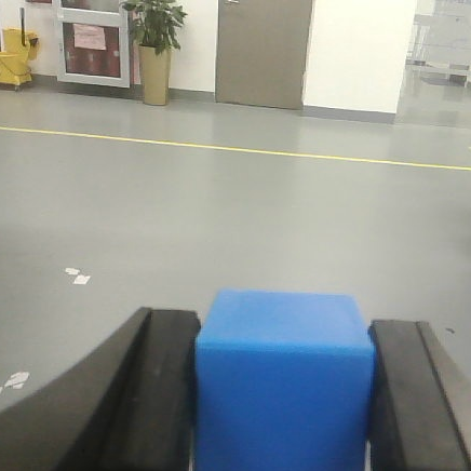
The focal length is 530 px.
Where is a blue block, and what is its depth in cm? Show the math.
Location: (286, 359)
Endpoints: (198, 395), (369, 401)
Size in pixels = sqrt((369 - 198)^2 + (401 - 395)^2) = 171 px
Physical size: about 3.1 cm
Distance from the camera = focal length * physical size / size in pixels = 530 * 3.1 / 171 = 9.6 cm
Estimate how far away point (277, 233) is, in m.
2.58
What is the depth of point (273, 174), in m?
3.40
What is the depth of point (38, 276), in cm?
202.7
